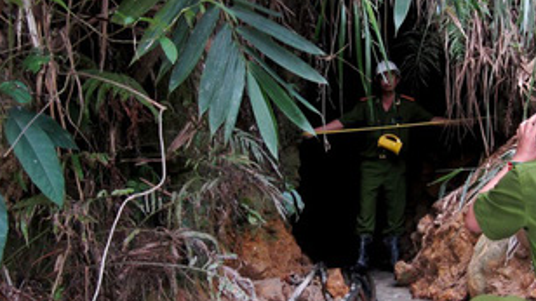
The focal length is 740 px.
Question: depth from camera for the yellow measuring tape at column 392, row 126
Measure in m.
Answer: 5.004 m

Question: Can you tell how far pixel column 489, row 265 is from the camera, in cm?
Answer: 351.9 cm

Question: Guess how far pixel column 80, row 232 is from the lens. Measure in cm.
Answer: 232.1 cm

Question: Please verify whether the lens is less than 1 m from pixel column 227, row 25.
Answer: no

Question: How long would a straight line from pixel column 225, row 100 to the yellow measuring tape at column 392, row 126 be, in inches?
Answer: 119.7 in

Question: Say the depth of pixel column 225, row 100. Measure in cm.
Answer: 203.1 cm

